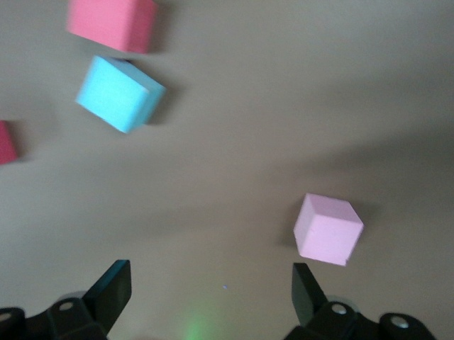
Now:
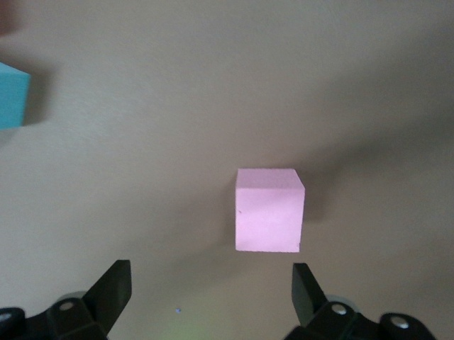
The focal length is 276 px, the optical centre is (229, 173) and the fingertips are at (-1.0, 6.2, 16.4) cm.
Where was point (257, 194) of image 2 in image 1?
[328, 221]
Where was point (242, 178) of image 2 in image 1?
[314, 205]
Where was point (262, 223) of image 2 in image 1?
[324, 241]
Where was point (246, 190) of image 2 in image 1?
[320, 217]
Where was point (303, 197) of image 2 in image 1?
[359, 229]
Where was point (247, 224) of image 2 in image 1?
[314, 240]
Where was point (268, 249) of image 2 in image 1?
[323, 259]
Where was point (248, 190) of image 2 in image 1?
[322, 216]
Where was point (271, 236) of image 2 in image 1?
[328, 251]
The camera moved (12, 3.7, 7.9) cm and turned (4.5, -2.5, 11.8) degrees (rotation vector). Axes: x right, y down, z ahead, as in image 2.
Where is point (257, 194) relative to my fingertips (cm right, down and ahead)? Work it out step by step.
Same point in image 1: (328, 221)
Lens distortion: small
With the camera's turn undone = (328, 221) rotated by (-4.5, 2.5, -11.8) degrees = (354, 221)
Disparity in x = 354 - 257 = 97 px
Pixels from centre = 354 - 229 = 125 px
Depth = (focal length × move right - pixels from centre × move ahead) / disparity = (276 × 12 - 125 × 7.9) / 97 = (3312 - 987.5) / 97 = 2324.5 / 97 = 24.0 cm
Right of the camera = (x - centre x) × depth / focal length = (257 - 229) × 24.0 / 276 = 2.4 cm
Down from the camera = (y - centre y) × depth / focal length = (194 - 173) × 24.0 / 276 = 1.8 cm
From the fingertips = (right, down, depth) - fingertips = (2.4, 1.8, 24.0) - (-1.0, 6.2, 16.4) = (3.4, -4.4, 7.6) cm
Between the fingers? no
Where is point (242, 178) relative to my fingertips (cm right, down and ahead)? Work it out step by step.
Same point in image 1: (314, 205)
Lens distortion: small
With the camera's turn undone = (314, 205) rotated by (-4.5, 2.5, -11.8) degrees = (335, 208)
Disparity in x = 335 - 242 = 93 px
Pixels from centre = 335 - 229 = 106 px
Depth = (focal length × move right - pixels from centre × move ahead) / disparity = (276 × 12 - 106 × 7.9) / 93 = (3312 - 837.4) / 93 = 2474.6 / 93 = 26.6 cm
Right of the camera = (x - centre x) × depth / focal length = (242 - 229) × 26.6 / 276 = 1.3 cm
Down from the camera = (y - centre y) × depth / focal length = (178 - 173) × 26.6 / 276 = 0.5 cm
From the fingertips = (right, down, depth) - fingertips = (1.3, 0.5, 26.6) - (-1.0, 6.2, 16.4) = (2.3, -5.7, 10.2) cm
Between the fingers? no
